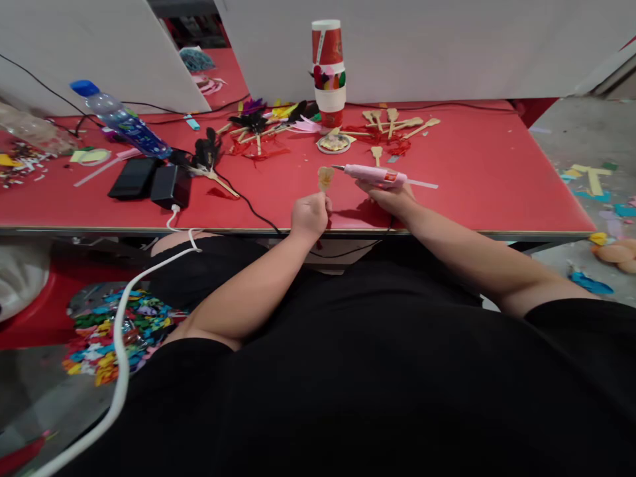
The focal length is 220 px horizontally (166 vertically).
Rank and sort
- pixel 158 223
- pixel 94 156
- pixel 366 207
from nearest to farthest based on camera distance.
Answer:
pixel 366 207 < pixel 158 223 < pixel 94 156

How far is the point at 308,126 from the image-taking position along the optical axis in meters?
0.597

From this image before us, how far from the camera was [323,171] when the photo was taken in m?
0.366

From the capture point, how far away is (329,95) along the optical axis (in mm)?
503

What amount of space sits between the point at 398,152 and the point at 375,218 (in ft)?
0.868

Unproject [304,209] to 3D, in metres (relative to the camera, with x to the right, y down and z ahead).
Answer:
(-0.023, -0.066, 0.372)

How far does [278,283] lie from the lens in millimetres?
351

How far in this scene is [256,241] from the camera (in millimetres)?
511

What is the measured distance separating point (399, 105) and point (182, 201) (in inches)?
27.61

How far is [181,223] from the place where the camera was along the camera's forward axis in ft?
1.633

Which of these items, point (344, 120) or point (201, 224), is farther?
point (344, 120)

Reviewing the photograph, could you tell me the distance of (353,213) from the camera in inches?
18.03

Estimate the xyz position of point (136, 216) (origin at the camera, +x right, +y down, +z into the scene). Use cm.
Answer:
(-41.8, -6.8, 52.0)

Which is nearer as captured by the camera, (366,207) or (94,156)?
(366,207)

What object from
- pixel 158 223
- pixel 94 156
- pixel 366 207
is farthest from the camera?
pixel 94 156

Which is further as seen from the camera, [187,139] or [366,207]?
[187,139]

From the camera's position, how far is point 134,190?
1.758 ft

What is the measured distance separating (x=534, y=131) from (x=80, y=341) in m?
3.027

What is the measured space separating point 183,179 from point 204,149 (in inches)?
5.30

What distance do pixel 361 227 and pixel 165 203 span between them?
16.77 inches

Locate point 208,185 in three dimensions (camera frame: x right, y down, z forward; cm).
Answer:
(-26.6, -17.2, 53.9)

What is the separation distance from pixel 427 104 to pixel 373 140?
0.260 m

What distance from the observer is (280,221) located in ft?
1.548
